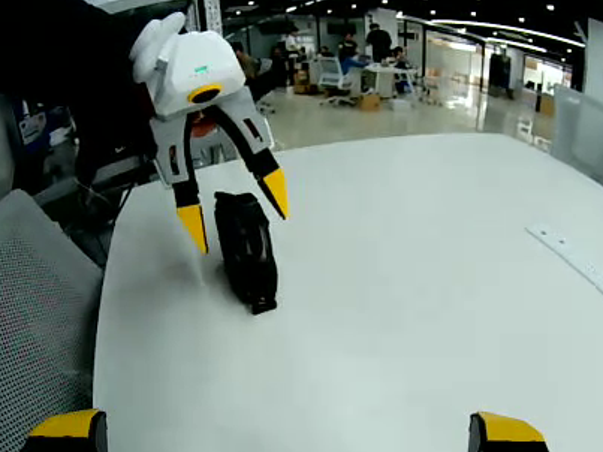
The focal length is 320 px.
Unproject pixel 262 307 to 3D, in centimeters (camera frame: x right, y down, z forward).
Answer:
(-3.5, 7.4, 27.9)

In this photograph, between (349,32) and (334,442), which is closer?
(334,442)

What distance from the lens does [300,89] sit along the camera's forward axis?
478.6 cm

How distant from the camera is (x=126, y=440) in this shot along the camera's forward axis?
16.7cm

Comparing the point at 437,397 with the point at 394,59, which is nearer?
the point at 437,397

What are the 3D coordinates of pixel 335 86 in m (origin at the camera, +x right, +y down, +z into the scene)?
(0.502, -2.012, 4.220)

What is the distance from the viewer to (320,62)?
4.23 meters

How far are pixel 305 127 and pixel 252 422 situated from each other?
11.368 ft

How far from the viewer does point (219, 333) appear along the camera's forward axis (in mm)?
261

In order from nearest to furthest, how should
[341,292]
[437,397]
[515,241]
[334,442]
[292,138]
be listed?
1. [334,442]
2. [437,397]
3. [341,292]
4. [515,241]
5. [292,138]

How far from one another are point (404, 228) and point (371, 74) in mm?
4388

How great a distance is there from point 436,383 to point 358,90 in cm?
450.9

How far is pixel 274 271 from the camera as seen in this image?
283mm

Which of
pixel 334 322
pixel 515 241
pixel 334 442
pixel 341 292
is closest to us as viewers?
pixel 334 442

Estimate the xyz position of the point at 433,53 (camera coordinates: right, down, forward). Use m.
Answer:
(2.373, -3.170, 4.771)

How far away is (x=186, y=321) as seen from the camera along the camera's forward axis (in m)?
0.27

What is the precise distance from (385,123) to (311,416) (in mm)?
3744

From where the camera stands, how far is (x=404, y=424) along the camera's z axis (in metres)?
0.18

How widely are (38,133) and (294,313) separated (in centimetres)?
233.1

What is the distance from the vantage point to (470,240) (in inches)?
14.68

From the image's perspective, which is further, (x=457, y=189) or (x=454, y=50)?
(x=454, y=50)

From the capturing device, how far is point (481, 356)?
0.23 m

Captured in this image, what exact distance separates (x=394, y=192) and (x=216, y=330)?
1.130 ft
